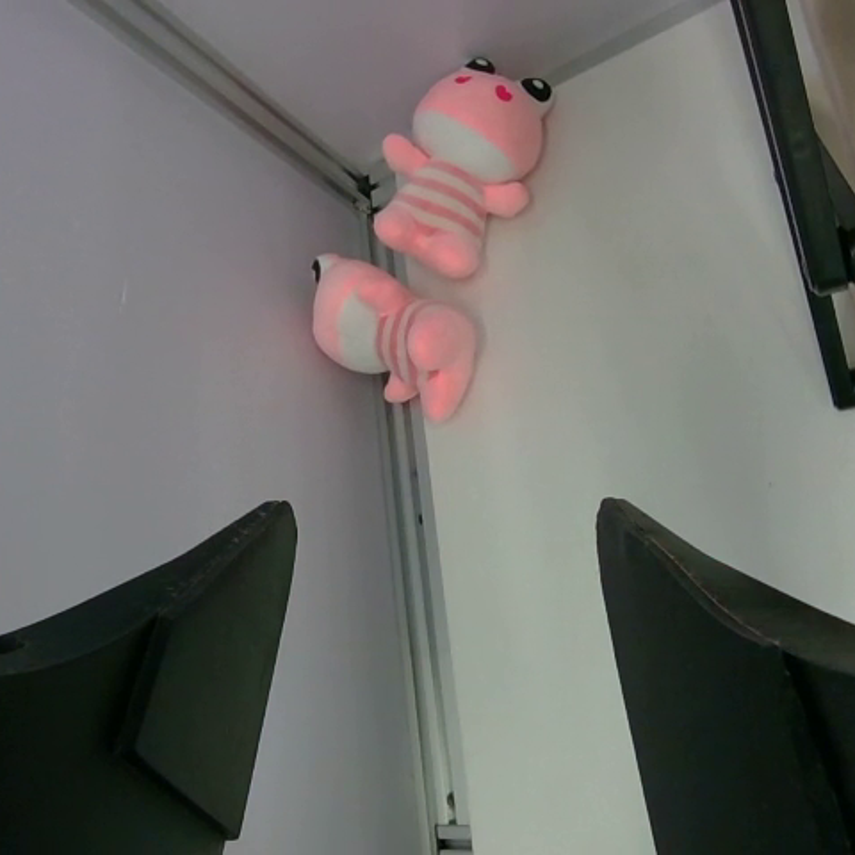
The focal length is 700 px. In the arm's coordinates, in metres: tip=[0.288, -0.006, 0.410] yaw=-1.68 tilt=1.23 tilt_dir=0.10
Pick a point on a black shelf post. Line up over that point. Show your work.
Black shelf post: at (839, 244)
Going straight down, the gripper lands at: (740, 605)
Gap right in the image ≈ 0.087 m
Gap up in the image ≈ 0.123 m
Image right, in the arm's axes = (cos(yaw), sin(yaw)) = (cos(-1.68), sin(-1.68)) = (-0.109, -0.994)
Image up, in the arm's axes = (-sin(yaw), cos(yaw)) = (0.994, -0.109)
Move = gap right × image right + gap up × image up = 0.087 × (-0.109, -0.994) + 0.123 × (0.994, -0.109) = (0.113, -0.100) m
Target = tip + move = (0.288, -0.006) + (0.113, -0.100) = (0.401, -0.106) m
Distance to move = √(0.113² + (-0.100)²) = 0.151 m
Lined up already (within 0.02 m)? 0.151 ≥ 0.02, so no
